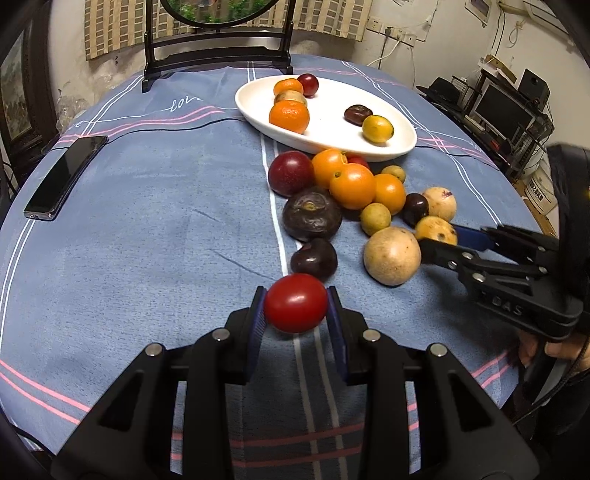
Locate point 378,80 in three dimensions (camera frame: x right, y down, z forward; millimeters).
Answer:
(235, -435, 503)

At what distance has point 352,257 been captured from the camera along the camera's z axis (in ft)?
0.557

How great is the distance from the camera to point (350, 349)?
0.073 m

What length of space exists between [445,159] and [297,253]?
317 millimetres

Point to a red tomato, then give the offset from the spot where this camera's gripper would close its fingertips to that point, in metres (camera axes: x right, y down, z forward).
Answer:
[295, 303], offset (0.001, -0.003, -0.030)

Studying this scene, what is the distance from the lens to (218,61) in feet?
1.349

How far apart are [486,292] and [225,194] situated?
0.210 metres

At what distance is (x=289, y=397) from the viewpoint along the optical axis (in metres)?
0.102

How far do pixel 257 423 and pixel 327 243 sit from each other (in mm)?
118

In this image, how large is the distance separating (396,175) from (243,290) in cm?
18.2

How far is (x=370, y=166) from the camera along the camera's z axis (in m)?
0.243

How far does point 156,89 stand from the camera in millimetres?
339

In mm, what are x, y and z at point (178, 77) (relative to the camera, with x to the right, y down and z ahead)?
(-266, -358, 377)

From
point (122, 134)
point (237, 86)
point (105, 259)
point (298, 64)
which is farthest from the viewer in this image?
point (298, 64)

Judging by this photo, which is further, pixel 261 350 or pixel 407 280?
pixel 407 280

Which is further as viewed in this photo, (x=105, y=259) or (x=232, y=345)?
(x=105, y=259)

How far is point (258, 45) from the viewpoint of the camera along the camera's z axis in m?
0.840

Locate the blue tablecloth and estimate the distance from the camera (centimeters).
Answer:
[148,229], 15.4 centimeters

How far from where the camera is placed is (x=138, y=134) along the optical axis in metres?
0.230
